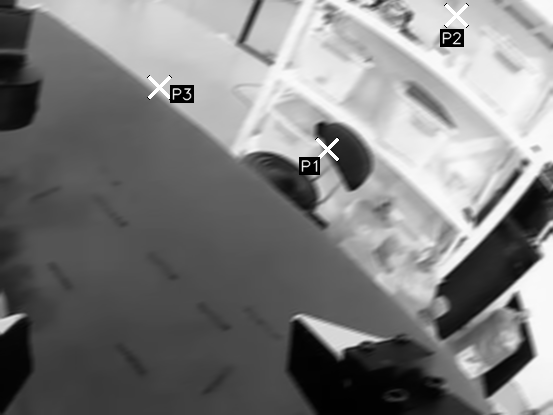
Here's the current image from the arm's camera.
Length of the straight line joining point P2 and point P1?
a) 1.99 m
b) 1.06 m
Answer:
b
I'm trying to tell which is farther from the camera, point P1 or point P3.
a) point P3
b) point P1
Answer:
a
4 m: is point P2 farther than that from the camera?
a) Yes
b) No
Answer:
b
